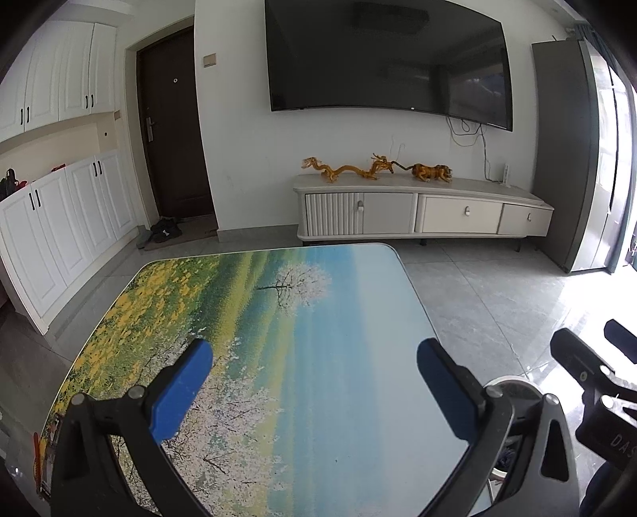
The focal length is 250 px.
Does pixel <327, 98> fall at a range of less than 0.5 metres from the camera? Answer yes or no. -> No.
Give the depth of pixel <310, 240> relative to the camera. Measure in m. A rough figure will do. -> I'd say 1.29 metres.
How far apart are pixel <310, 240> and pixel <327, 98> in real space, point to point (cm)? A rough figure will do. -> That's roughly 79 centimetres.
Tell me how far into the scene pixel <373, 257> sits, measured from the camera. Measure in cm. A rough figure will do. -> Looks like 45 centimetres.
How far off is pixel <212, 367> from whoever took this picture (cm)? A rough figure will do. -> It's 26 centimetres away.
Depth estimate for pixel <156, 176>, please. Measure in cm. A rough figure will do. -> Roughly 193 centimetres from the viewpoint.
